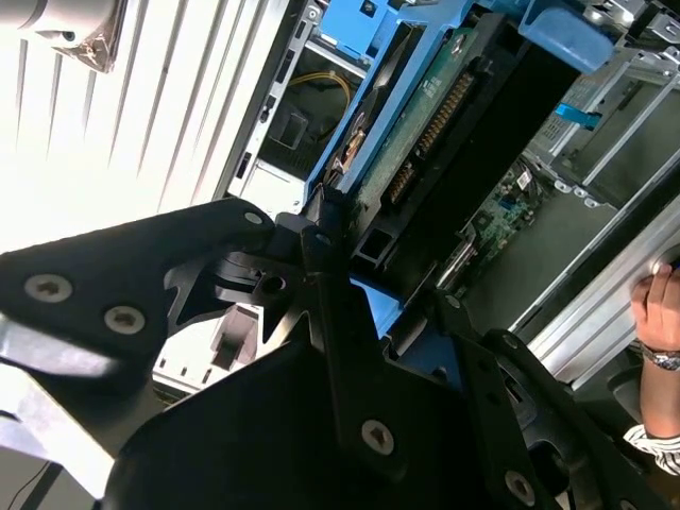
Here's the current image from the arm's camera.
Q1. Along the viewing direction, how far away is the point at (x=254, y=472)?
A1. about 57 mm

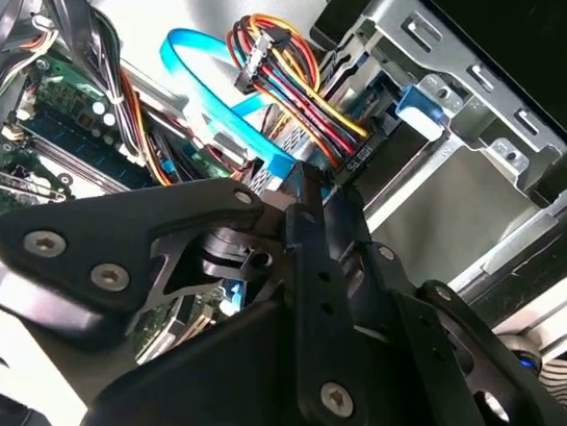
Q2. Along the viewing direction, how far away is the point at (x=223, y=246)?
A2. about 105 mm

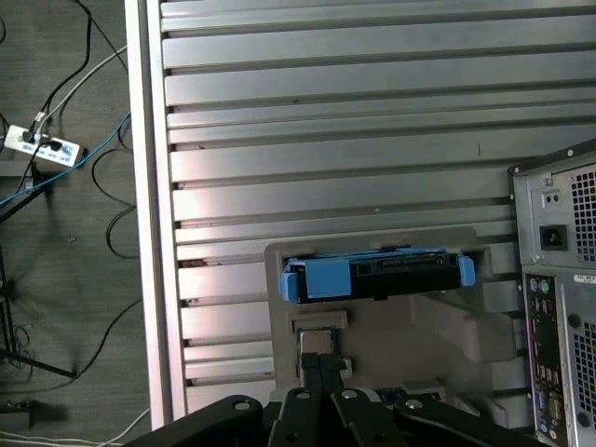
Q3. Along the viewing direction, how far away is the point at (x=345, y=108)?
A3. about 386 mm

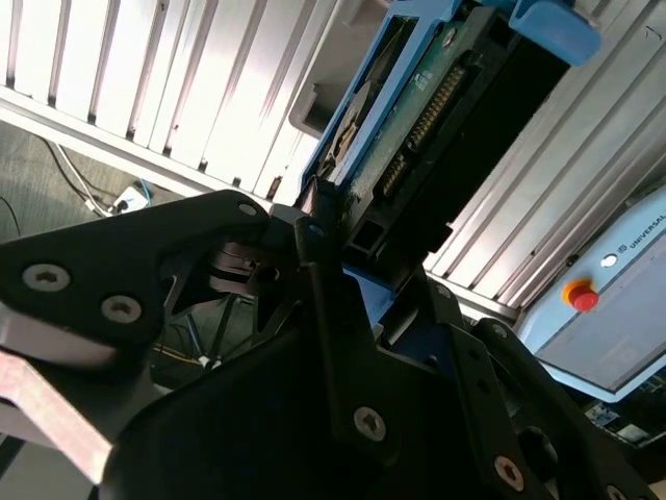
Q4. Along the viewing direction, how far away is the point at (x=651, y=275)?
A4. about 481 mm

